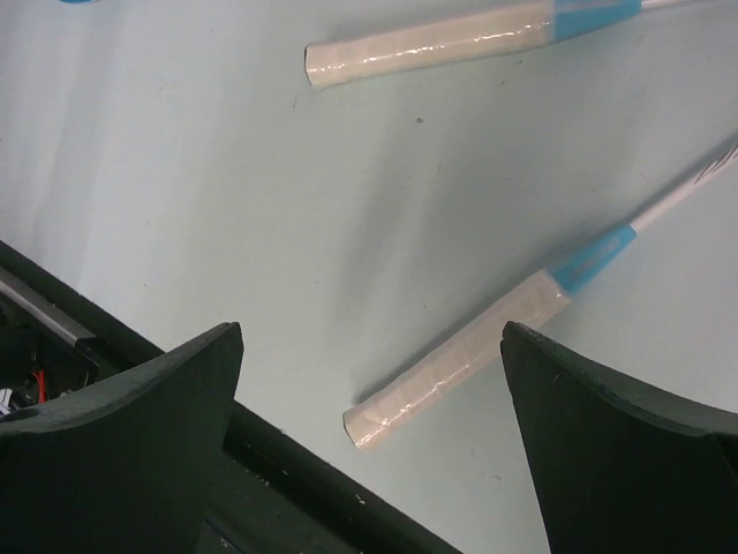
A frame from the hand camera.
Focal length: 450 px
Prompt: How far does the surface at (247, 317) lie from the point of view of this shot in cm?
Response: 36

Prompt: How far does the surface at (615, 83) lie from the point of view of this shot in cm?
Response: 25

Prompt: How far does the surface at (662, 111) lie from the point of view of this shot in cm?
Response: 24

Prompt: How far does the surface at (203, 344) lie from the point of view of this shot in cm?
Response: 12

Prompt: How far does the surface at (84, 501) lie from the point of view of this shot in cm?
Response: 7

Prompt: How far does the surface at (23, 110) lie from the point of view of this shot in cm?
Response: 49

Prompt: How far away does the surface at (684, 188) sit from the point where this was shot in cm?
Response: 24

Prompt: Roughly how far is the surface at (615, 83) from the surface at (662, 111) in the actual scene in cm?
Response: 3

